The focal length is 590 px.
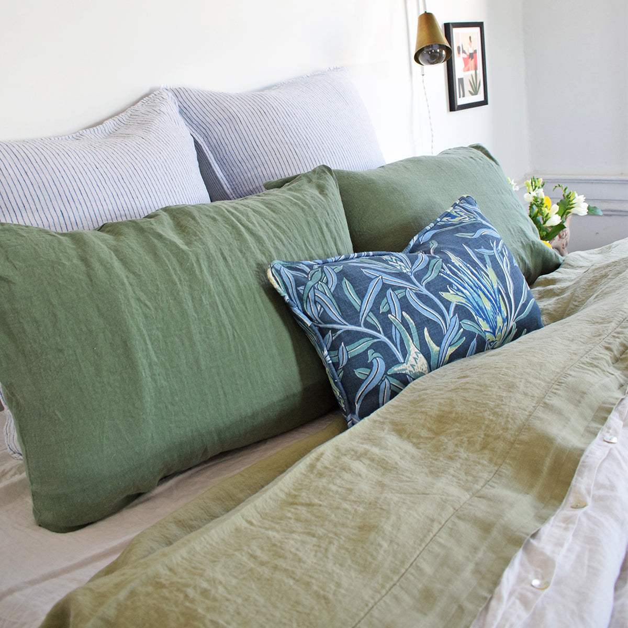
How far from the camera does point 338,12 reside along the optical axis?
1854 mm

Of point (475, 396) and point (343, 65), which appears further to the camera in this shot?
point (343, 65)

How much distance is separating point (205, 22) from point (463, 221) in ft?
2.85

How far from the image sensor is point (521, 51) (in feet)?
9.16

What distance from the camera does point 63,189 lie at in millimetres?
1003

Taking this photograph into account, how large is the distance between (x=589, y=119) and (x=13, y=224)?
2.66 m

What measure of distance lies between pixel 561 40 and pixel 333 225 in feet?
7.31

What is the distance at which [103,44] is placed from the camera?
1296 millimetres

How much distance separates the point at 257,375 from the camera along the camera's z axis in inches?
33.4

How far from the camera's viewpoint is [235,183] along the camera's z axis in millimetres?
1369

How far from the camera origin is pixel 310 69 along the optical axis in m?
1.77

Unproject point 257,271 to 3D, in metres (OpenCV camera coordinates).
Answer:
(-0.09, -0.06, 0.91)

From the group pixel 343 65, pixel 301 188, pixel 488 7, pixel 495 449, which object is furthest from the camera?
pixel 488 7

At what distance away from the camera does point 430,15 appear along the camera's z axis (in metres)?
1.92

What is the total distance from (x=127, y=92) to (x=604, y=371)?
114cm

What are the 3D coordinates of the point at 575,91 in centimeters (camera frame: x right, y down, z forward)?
(120, -102, 272)

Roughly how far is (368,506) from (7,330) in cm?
49

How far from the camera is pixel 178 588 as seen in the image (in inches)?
19.3

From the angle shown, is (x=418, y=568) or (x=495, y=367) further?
(x=495, y=367)

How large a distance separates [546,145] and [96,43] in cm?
227

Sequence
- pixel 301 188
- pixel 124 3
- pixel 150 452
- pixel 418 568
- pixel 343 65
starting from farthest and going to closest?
pixel 343 65 > pixel 124 3 > pixel 301 188 > pixel 150 452 > pixel 418 568

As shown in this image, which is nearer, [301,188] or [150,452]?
[150,452]

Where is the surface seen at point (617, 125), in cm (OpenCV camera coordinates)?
(135, -84, 265)
